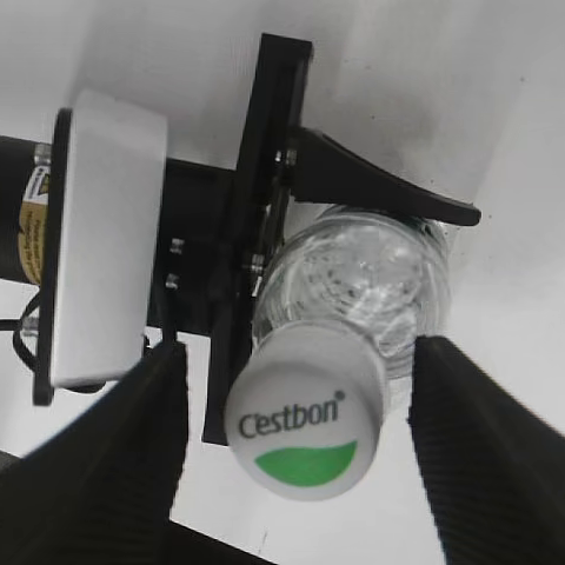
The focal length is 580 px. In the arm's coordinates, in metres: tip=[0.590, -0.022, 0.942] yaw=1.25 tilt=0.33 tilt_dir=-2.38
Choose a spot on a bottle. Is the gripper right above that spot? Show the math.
Bottle: at (357, 277)
Spot straight below the gripper: (300, 381)
Gap right in the picture ≈ 0.002 m
Gap up in the picture ≈ 0.007 m
Picture right, in the arm's axes = (cos(yaw), sin(yaw)) = (cos(1.25), sin(1.25)) = (0.315, 0.949)
Picture up, in the arm's axes = (-sin(yaw), cos(yaw)) = (-0.949, 0.315)
Move = gap right × picture right + gap up × picture up = 0.002 × (0.315, 0.949) + 0.007 × (-0.949, 0.315) = (-0.006, 0.004) m
New position = tip + move = (0.590, -0.022) + (-0.006, 0.004) = (0.584, -0.018) m
Distance to move = √((-0.006)² + 0.004²) = 0.007 m
Lined up (within 0.02 m)? 0.007 < 0.02, so yes
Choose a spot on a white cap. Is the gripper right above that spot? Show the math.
White cap: at (305, 412)
Spot straight below the gripper: (300, 381)
Gap right in the picture ≈ 0.004 m
Gap up in the picture ≈ -0.002 m
Picture right, in the arm's axes = (cos(yaw), sin(yaw)) = (cos(1.25), sin(1.25)) = (0.315, 0.949)
Picture up, in the arm's axes = (-sin(yaw), cos(yaw)) = (-0.949, 0.315)
Move = gap right × picture right + gap up × picture up = 0.004 × (0.315, 0.949) + (-0.002) × (-0.949, 0.315) = (0.003, 0.003) m
New position = tip + move = (0.590, -0.022) + (0.003, 0.003) = (0.593, -0.019) m
Distance to move = √(0.003² + 0.003²) = 0.004 m
Lined up (within 0.02 m)? 0.004 < 0.02, so yes
